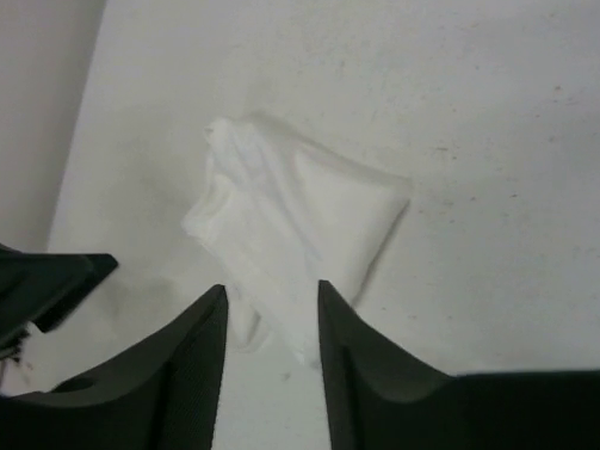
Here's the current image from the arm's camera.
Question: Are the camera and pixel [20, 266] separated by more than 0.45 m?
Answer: no

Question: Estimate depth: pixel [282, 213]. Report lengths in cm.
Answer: 31.8

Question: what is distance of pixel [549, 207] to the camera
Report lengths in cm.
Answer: 20.0

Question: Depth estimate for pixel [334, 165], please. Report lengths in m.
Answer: 0.292

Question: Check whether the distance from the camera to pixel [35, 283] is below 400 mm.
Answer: yes

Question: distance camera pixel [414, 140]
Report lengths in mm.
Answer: 255

